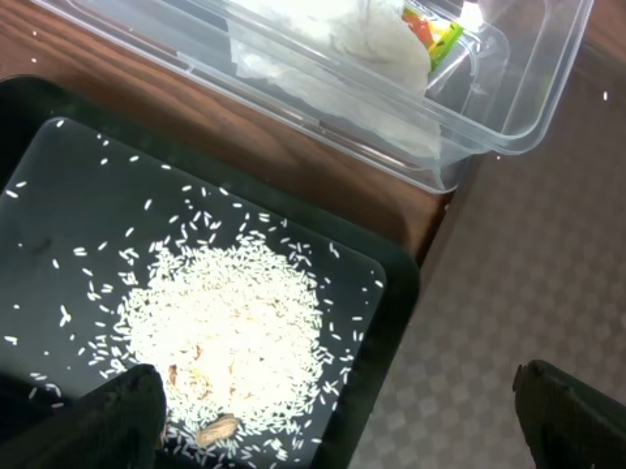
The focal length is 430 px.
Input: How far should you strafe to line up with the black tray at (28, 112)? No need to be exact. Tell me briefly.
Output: It's 19 cm to the left.
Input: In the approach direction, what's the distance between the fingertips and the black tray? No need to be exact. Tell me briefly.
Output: 19 cm.
